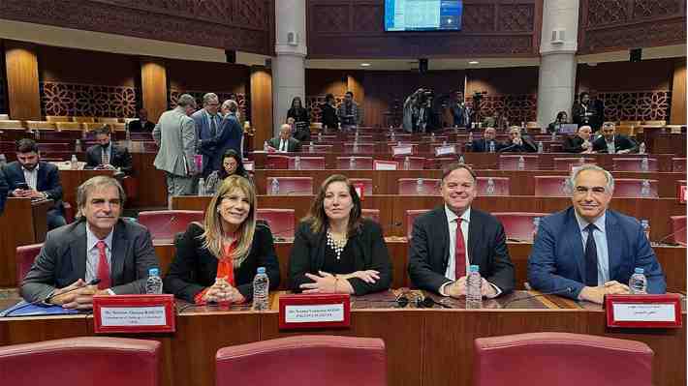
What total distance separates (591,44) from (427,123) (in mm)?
4484

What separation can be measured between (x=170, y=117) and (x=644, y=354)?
512 centimetres

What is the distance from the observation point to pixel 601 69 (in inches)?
566

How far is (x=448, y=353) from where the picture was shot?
170cm

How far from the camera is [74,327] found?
65.6 inches

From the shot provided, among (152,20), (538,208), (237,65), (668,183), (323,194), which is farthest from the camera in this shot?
(237,65)

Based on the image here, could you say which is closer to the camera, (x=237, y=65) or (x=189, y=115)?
(x=189, y=115)

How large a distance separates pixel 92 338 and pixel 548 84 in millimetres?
12284

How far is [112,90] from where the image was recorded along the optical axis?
1318 centimetres

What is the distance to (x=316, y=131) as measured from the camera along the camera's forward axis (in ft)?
37.4

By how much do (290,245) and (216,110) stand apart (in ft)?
9.98

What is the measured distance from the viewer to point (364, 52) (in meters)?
12.5

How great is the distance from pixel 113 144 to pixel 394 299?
6.15 m

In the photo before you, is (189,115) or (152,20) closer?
(189,115)

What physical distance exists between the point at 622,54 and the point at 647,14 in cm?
161

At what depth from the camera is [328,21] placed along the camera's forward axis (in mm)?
12477

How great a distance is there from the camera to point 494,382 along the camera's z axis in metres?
1.24

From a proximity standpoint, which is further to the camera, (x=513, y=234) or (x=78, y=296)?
(x=513, y=234)

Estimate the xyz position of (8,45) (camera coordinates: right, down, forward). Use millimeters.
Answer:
(-7629, -3347, 10953)

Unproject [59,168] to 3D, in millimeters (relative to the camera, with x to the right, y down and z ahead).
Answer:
(-3388, -289, 5742)

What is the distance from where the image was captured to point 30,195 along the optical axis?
13.6 ft

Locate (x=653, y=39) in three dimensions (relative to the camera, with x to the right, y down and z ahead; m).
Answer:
(6.71, -3.34, 10.45)

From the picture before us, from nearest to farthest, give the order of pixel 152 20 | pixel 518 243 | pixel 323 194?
pixel 323 194 < pixel 518 243 < pixel 152 20
